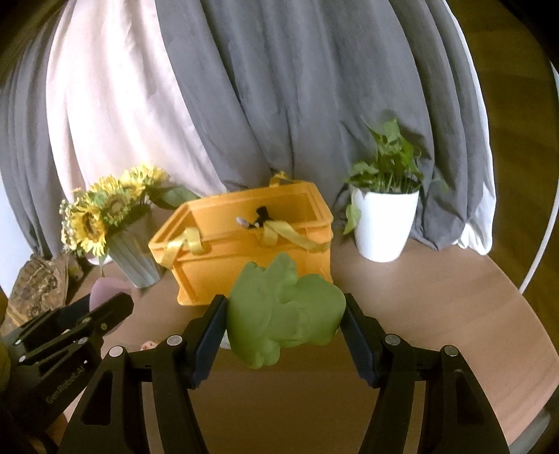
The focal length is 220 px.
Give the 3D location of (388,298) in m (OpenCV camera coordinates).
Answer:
(0.179, 0.098, 0.323)

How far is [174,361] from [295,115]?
0.471 meters

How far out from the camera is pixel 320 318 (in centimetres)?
9.4

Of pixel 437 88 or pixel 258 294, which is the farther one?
pixel 437 88

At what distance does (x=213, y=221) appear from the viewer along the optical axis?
1.500ft

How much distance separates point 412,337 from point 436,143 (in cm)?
37.5

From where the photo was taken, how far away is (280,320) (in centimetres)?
9.0

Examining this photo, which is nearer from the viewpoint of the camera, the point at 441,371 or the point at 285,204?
the point at 441,371

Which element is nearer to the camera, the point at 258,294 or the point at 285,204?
the point at 258,294

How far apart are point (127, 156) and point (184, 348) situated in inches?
21.33

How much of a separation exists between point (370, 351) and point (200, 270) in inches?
12.07

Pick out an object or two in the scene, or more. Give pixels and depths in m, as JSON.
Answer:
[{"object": "green squishy toy", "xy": [285, 310], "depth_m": 0.091}, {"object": "desk", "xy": [436, 314], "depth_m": 0.270}]

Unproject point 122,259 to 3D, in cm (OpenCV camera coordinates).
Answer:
(-33.2, 4.1, 35.8)

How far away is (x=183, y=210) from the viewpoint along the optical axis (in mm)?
417

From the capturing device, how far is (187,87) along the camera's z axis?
1.177 ft

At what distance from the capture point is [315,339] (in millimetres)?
93

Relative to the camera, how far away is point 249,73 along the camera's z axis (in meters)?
0.328

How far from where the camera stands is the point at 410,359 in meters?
0.059
